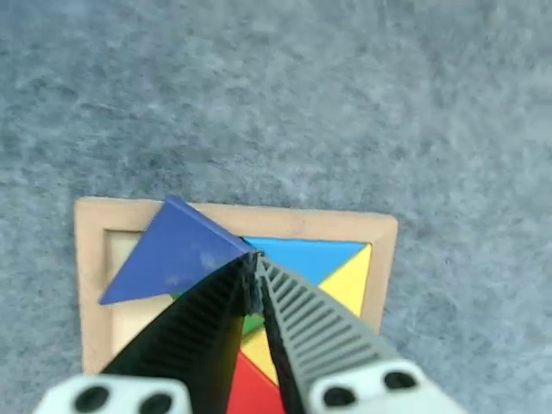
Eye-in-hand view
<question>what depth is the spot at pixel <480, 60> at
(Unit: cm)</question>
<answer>The z-distance from the camera to the spot at pixel <480, 60> is 14.6 centimeters.</answer>
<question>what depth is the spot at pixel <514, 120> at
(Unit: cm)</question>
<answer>The z-distance from the camera to the spot at pixel <514, 120> is 15.4 centimeters.</answer>
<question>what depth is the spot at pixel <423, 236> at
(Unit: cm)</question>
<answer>The z-distance from the camera to the spot at pixel <423, 236> is 16.4 centimeters.</answer>
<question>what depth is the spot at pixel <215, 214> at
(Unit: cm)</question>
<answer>The z-distance from the camera to the spot at pixel <215, 214> is 14.5 centimeters.</answer>
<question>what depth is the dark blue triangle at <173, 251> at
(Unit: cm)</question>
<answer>The z-distance from the camera to the dark blue triangle at <173, 251> is 14.2 centimeters.</answer>
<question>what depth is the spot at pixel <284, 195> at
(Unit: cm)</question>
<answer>The z-distance from the camera to the spot at pixel <284, 195> is 15.4 centimeters.</answer>
